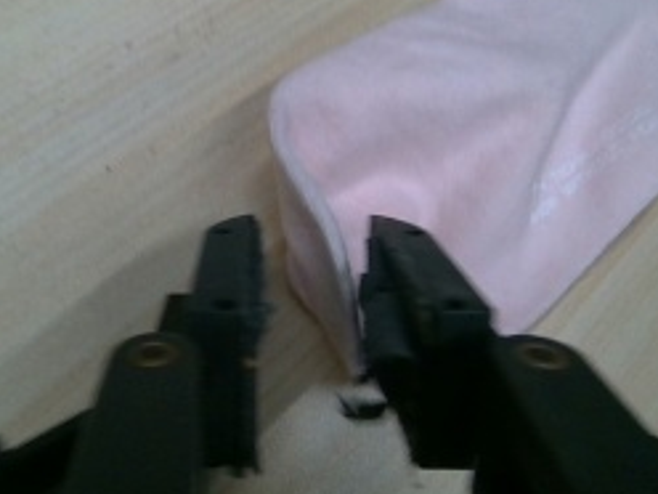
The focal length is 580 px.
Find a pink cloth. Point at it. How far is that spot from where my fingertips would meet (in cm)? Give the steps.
Where the fingertips would meet: pixel (311, 275), depth ~ 11.4 cm
Pink cloth: pixel (500, 123), depth ~ 11.2 cm
Ahead = object depth - fingertip depth = 11.2 - 11.4 = -0.2 cm
Right of the fingertips ~ 3.7 cm
Down from the fingertips ~ -2.9 cm
Straight-line distance = sqrt(ahead**2 + right**2 + down**2) = sqrt((-0.2)**2 + 3.7**2 + (-2.9)**2) = 4.7 cm
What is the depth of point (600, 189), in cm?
12.7
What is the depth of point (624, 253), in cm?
14.1
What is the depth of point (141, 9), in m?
0.13
